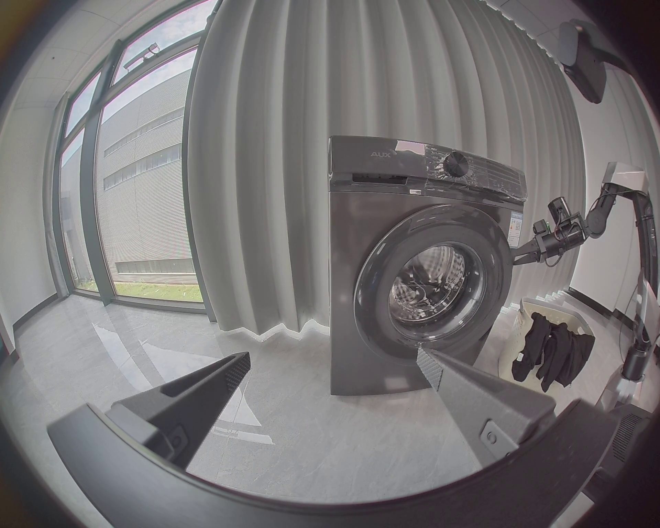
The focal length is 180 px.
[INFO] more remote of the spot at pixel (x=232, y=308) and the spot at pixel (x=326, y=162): the spot at pixel (x=232, y=308)
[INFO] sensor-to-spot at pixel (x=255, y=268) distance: 826 mm
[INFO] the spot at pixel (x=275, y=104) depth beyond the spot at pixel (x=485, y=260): 205 mm
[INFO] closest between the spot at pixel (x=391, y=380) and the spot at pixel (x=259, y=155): the spot at pixel (x=391, y=380)
